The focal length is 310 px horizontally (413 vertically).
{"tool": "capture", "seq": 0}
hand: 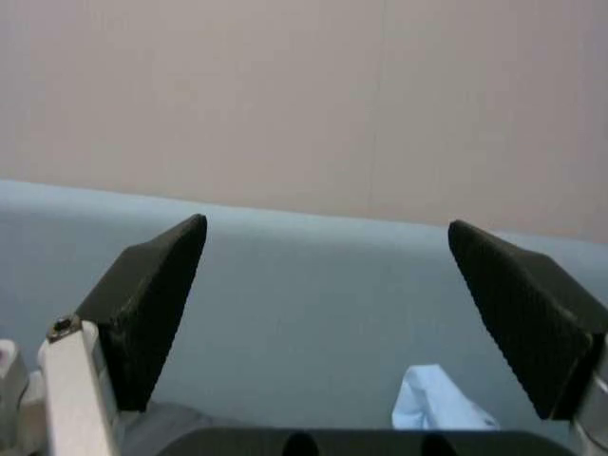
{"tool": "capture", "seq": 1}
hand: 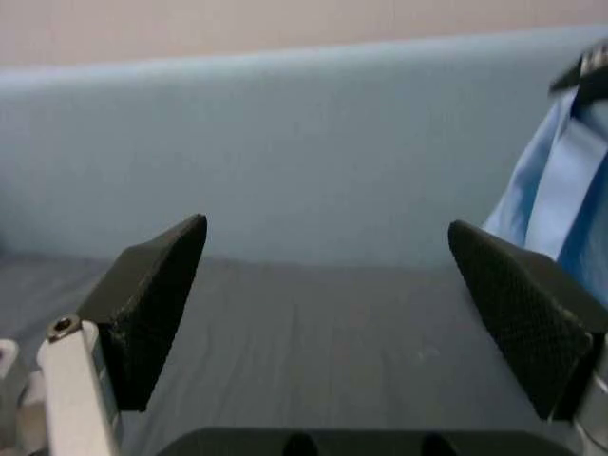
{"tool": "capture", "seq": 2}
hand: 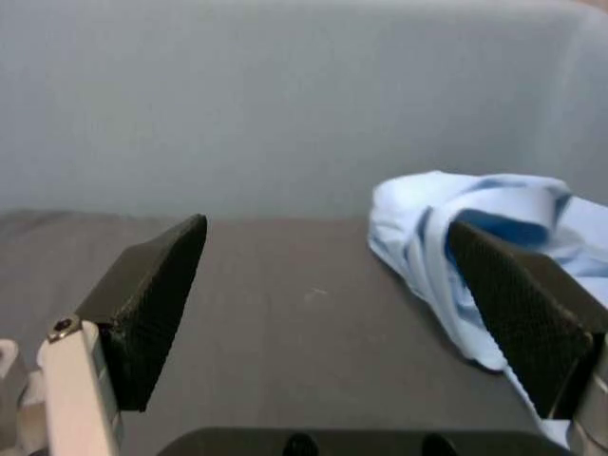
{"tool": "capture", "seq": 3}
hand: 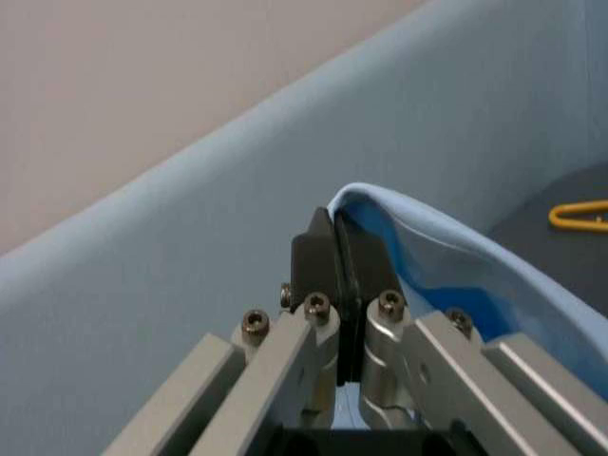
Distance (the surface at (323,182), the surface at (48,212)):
484mm
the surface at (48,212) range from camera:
535mm
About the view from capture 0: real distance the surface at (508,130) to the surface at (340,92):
365mm
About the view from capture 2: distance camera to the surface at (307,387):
337mm
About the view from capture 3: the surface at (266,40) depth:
576mm
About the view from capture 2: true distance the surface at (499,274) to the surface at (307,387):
273mm
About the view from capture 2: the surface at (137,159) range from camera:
642mm
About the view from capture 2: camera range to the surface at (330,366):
358mm
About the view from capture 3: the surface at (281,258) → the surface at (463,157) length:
398mm
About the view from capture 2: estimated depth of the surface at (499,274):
98mm
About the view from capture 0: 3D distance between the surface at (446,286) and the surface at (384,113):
317mm
